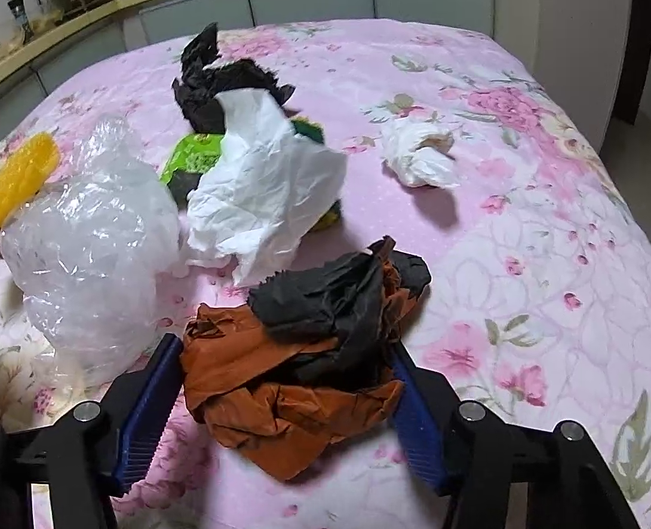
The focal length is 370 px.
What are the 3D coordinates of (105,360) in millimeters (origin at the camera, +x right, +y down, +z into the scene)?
(-81, 37, 116)

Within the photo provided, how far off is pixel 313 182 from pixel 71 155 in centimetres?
27.2

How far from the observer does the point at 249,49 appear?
0.370 meters

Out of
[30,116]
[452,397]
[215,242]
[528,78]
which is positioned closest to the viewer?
[452,397]

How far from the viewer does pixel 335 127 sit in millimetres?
239

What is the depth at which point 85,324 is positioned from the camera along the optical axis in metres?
0.104

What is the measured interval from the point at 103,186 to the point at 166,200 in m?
0.028

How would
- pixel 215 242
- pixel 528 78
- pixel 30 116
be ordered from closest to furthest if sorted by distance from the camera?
pixel 215 242 → pixel 528 78 → pixel 30 116

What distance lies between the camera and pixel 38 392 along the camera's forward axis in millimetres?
123

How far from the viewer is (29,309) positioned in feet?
0.346

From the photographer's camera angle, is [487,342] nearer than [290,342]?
No

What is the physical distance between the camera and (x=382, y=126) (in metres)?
0.233

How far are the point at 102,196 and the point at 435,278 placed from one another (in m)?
0.138

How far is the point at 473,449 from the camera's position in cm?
6.5

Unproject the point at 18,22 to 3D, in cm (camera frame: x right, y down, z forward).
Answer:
(-96.2, -78.5, 66.5)

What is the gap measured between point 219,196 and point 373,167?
0.327 feet

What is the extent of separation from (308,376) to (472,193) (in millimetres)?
139

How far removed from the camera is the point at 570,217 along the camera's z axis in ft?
0.534

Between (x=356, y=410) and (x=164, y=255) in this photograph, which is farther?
(x=164, y=255)

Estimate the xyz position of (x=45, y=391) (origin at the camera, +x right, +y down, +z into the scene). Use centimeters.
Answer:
(-12.4, 6.0, 12.3)

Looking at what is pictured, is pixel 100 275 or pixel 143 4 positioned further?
pixel 143 4

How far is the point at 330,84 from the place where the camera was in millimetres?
282

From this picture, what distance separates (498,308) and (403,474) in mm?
74
